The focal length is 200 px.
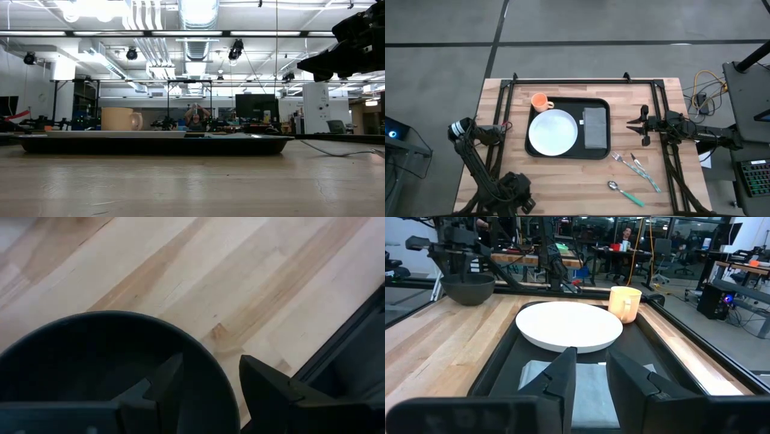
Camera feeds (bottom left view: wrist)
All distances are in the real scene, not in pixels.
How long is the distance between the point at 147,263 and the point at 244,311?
11.2 centimetres

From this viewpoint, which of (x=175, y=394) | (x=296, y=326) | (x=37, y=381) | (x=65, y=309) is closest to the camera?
(x=175, y=394)

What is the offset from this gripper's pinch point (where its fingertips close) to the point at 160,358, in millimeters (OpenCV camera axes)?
(-40, 9, 64)

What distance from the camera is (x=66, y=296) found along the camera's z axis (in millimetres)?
177

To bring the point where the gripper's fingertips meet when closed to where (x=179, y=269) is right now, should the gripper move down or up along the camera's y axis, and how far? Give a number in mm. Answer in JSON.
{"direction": "up", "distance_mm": 77}

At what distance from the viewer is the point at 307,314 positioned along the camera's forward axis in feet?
0.75

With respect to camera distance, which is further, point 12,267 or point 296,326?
point 296,326

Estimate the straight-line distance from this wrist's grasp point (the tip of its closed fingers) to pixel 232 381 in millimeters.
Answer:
119

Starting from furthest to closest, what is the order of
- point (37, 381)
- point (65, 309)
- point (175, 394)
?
point (65, 309) → point (37, 381) → point (175, 394)

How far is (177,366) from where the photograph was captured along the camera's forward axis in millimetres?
87

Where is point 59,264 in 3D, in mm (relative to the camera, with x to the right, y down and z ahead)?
(-121, -56, 173)

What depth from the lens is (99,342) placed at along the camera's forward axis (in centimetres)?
15.8

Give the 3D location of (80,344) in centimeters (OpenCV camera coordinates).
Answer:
(-8.9, 1.4, 15.3)

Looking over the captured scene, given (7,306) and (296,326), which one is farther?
(296,326)

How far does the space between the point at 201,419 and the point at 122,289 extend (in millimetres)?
138

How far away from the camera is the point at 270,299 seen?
218mm

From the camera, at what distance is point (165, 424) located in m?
0.07

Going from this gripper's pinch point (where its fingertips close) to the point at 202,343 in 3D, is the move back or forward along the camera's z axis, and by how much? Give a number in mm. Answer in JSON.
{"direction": "forward", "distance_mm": 97}

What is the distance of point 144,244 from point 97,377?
12.9 centimetres

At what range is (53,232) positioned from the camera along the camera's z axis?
0.558 feet

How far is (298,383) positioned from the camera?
0.07 m

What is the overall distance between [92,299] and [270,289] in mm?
185

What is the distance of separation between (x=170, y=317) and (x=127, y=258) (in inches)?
2.74

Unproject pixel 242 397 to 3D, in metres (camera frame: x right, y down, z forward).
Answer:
(0.055, 0.079, 0.219)

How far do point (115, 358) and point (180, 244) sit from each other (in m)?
0.12

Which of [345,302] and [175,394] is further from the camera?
[345,302]

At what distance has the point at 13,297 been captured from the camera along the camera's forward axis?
0.17 m
